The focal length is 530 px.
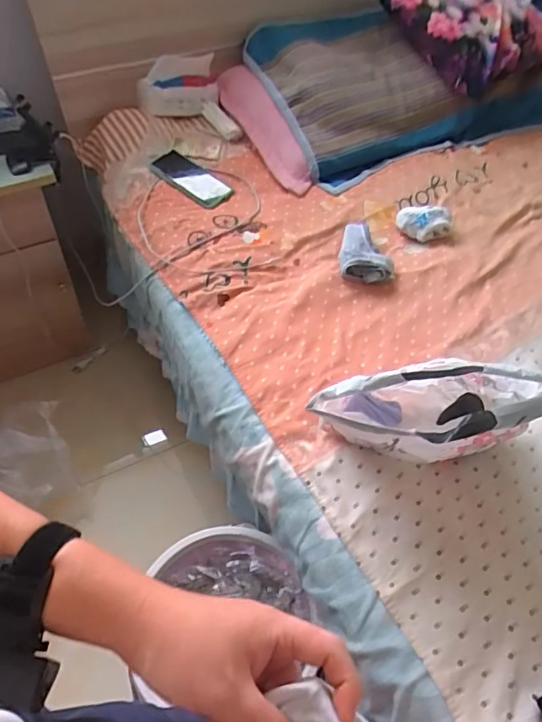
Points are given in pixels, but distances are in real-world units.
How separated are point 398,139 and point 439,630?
0.96 m

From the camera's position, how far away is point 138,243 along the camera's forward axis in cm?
97.1

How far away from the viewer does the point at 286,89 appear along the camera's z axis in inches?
43.61

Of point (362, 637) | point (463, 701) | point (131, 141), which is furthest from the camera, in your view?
point (131, 141)

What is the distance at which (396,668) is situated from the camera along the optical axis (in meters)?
0.53

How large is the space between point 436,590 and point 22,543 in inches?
16.67

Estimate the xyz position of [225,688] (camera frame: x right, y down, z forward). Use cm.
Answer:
(-2.5, 18.2, 29.5)

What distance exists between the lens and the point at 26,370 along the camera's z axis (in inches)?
49.21

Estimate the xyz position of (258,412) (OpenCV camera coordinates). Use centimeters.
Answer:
(-1.7, 7.1, 72.7)

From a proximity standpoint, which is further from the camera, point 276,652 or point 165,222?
point 165,222

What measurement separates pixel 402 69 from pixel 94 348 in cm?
96.9

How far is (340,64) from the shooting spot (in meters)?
1.17

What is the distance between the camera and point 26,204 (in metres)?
0.99

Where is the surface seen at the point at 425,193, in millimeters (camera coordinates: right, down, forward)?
(307, -332, 1054)

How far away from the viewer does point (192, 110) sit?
1156 millimetres

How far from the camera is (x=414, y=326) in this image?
0.83 m

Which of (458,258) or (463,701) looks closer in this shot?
(463,701)

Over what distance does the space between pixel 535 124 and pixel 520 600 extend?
108.6 centimetres

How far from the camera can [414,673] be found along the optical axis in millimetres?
522

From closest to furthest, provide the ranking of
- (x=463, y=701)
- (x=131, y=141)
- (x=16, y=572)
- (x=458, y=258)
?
(x=16, y=572)
(x=463, y=701)
(x=458, y=258)
(x=131, y=141)

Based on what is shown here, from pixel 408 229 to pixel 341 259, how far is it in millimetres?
165

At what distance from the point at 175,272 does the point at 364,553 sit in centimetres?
55.1

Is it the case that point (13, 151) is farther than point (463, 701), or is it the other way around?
point (13, 151)
